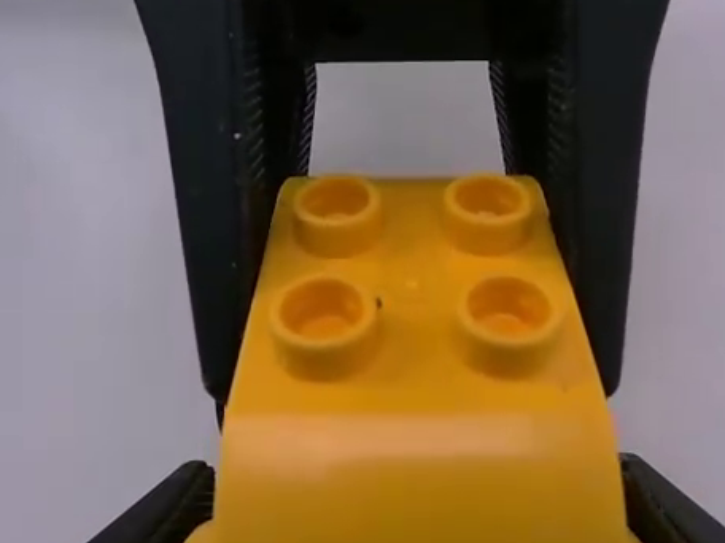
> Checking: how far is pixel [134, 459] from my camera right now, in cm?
~11.6cm.
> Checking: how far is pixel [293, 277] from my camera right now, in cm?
~7.3cm.
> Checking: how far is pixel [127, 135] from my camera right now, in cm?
~19.8cm.
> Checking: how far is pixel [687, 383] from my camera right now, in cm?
~12.1cm.
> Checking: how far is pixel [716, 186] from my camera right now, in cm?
~16.8cm.
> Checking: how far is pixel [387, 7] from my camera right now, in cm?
~11.7cm.
